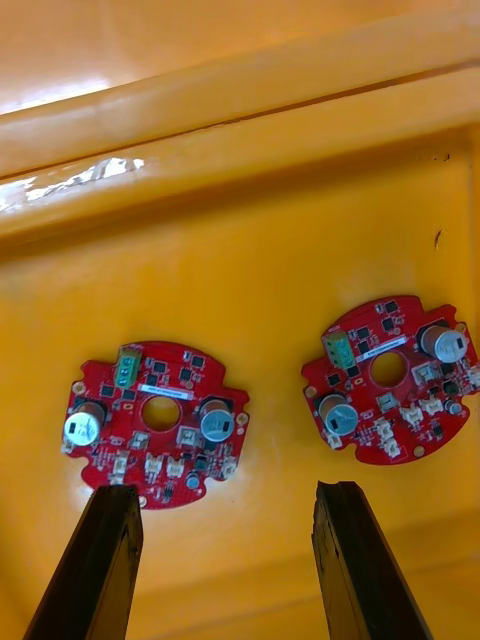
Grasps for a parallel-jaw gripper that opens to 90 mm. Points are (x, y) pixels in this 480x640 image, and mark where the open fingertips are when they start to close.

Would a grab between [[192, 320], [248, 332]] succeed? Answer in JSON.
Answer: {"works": false, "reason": "misses"}

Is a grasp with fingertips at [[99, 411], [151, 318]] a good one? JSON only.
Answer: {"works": false, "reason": "blocked"}

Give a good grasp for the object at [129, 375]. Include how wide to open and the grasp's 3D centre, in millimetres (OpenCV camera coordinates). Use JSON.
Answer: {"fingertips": [[93, 357], [161, 375]], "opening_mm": 35, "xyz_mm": [-51, 28, 193]}

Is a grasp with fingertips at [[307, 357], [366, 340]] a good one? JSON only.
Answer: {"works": true}

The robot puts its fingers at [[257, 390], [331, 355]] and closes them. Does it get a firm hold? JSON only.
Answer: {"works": false, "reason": "finger_hits_object"}

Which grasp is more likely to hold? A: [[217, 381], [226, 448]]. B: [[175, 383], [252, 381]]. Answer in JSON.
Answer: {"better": "A", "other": "misses"}

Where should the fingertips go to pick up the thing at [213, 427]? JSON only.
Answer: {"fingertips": [[179, 417], [255, 414]]}

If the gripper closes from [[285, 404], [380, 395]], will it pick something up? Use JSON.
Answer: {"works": true}

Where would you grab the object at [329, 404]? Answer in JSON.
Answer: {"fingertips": [[304, 434], [364, 388]]}

